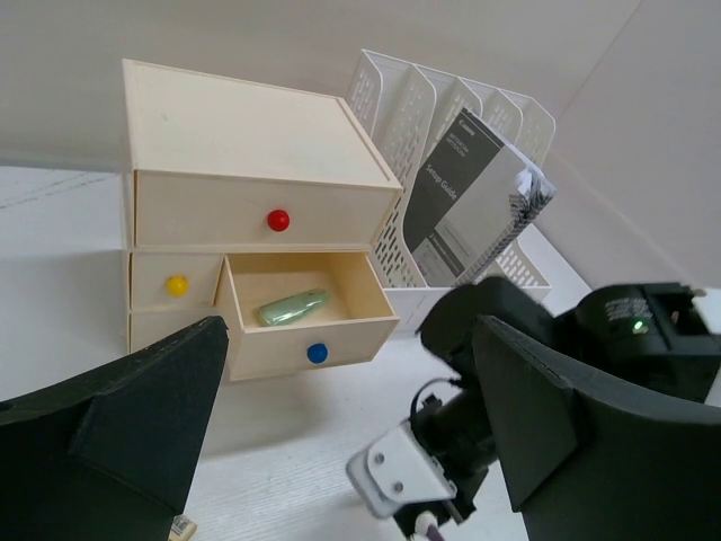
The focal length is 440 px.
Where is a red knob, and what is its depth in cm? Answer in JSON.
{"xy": [278, 220], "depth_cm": 37.7}
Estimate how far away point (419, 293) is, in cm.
57.2
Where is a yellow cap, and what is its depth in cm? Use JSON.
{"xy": [176, 284], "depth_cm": 39.0}
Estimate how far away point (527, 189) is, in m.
0.538
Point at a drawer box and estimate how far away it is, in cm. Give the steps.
Position in the image: (153, 269)
Edges: (131, 281), (217, 281)
Apparent span = 217 - 131 = 86 px
True span ≈ 7.3 cm
Depth = focal length * true span / apparent span = 440 * 7.3 / 86 = 37.3 cm
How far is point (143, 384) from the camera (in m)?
0.094
